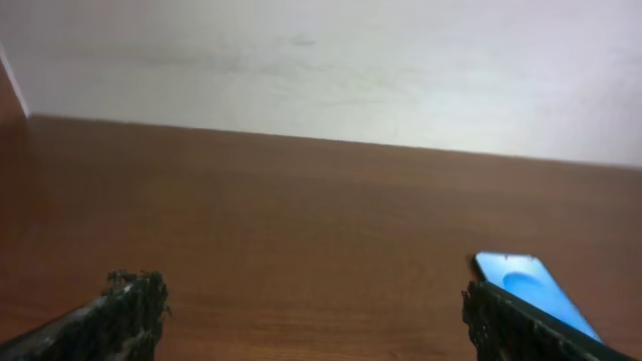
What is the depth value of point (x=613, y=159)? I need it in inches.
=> 24.8
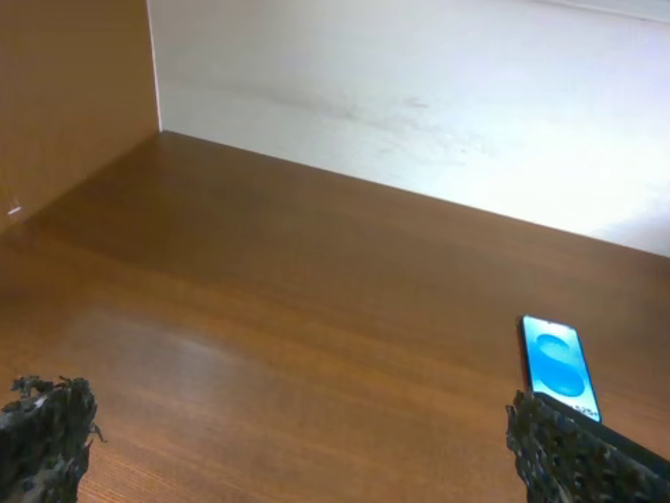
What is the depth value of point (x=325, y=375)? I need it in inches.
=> 20.4
